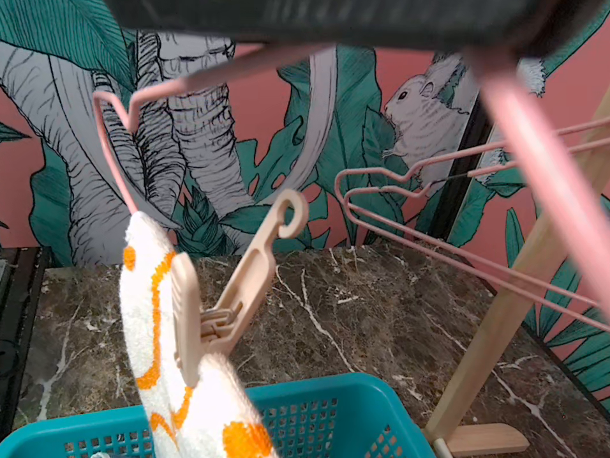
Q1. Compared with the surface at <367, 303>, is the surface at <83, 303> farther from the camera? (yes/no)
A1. No.

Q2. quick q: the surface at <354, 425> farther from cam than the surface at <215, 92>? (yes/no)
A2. No.

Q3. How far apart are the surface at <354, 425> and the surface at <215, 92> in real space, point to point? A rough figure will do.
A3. About 457 mm.

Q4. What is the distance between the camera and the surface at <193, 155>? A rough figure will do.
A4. Roughly 665 mm from the viewpoint.

